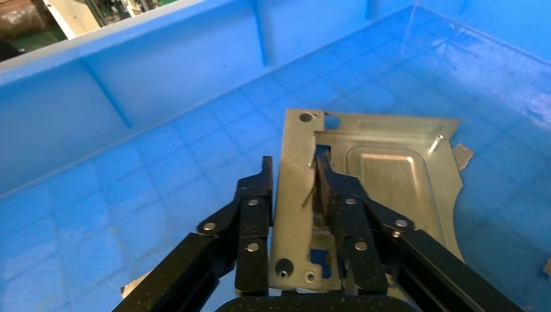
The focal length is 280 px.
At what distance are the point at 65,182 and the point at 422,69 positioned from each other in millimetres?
350

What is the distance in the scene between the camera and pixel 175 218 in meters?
0.21

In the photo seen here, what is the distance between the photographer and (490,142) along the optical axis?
229mm

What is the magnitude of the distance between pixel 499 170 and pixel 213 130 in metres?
0.23

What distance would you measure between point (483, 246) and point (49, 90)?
315 mm

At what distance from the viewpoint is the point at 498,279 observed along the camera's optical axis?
0.17m

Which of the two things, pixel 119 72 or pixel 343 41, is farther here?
pixel 343 41

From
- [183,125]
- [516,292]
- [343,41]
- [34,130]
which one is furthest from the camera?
[343,41]

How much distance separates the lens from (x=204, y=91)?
0.27 meters

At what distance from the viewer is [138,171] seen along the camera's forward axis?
238mm

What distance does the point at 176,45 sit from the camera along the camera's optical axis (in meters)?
0.23

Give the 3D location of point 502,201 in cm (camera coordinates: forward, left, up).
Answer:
(19.9, -16.1, -3.0)

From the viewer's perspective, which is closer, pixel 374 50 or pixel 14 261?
pixel 14 261

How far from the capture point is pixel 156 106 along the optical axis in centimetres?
25.6

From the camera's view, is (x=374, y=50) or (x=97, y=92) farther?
(x=374, y=50)

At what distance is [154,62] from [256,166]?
11.8 centimetres

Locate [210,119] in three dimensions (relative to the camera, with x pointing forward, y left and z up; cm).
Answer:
(26.8, 6.3, 3.8)

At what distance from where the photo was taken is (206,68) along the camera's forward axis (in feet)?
0.84

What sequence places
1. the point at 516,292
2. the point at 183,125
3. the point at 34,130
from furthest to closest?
the point at 183,125, the point at 34,130, the point at 516,292

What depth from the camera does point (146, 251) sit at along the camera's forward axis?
0.20 meters

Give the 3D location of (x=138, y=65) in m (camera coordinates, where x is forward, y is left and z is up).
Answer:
(0.221, 0.109, 0.074)

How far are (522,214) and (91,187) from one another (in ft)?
1.07

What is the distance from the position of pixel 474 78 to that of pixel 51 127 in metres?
0.38
